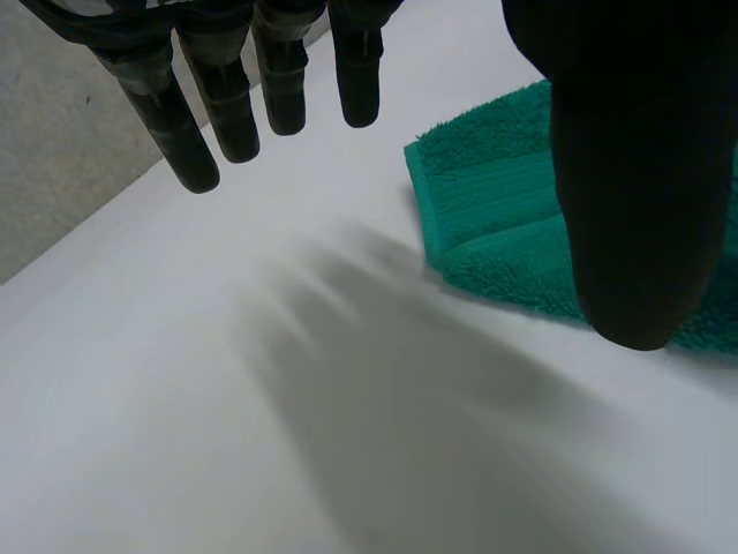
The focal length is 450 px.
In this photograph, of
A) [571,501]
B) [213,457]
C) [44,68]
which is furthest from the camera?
[44,68]

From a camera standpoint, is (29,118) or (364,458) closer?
(364,458)

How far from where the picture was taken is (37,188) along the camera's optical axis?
0.525 meters

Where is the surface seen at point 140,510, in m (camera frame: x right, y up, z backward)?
(-0.098, -0.098, -0.191)

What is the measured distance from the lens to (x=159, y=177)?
530mm

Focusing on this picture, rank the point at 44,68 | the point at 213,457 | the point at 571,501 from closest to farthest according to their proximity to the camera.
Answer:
the point at 571,501 < the point at 213,457 < the point at 44,68

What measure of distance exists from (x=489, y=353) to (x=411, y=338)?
34 mm

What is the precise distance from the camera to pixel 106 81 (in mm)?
525

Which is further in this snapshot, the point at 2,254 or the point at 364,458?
the point at 2,254

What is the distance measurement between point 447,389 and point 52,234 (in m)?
0.573

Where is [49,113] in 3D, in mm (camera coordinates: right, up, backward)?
(-363, 189, -506)

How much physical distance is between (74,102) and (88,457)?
454mm

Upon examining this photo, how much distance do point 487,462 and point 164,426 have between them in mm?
159

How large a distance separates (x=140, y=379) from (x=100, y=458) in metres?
0.046

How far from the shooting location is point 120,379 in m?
0.267

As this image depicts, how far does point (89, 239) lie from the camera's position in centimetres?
49.3

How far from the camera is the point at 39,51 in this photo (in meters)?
0.484

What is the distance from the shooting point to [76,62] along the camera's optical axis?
1.653 ft

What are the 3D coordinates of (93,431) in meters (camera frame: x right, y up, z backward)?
(-0.151, -0.082, -0.246)

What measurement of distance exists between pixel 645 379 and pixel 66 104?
0.616 metres

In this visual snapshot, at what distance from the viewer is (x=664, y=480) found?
4.68 inches

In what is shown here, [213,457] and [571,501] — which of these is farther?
[213,457]

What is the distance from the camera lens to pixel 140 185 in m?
0.549
